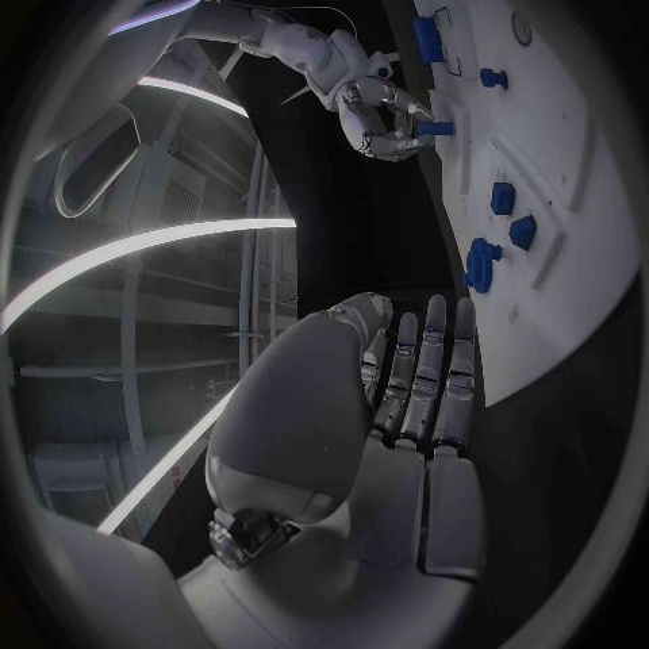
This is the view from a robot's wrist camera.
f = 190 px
**Question:** Compared to the point at (476, 225), how much farther from the lens is the point at (199, 314), in meters? No need to be exact.
**Answer:** Looks like 1.6m.

**Question:** How far does the point at (490, 349) lie from the point of view of this shot, in meters? No need to be exact.
**Answer:** 0.2m from the camera.

**Question:** Measured from the camera, is the point at (204, 183) farther than the point at (340, 285)?
**Answer:** yes

**Question:** Compute the depth of the point at (181, 281) in camera coordinates. I need it in meters. No need to be exact.
**Answer:** Depth: 1.8m.

**Question:** Estimate the true distance between the point at (306, 175) and the point at (204, 183). I need it in meters. No need to be exact.
**Answer:** About 1.9m.

**Question:** please estimate depth for the point at (306, 175)
I need it in meters. No need to be exact.
**Answer:** That's 1.2m.

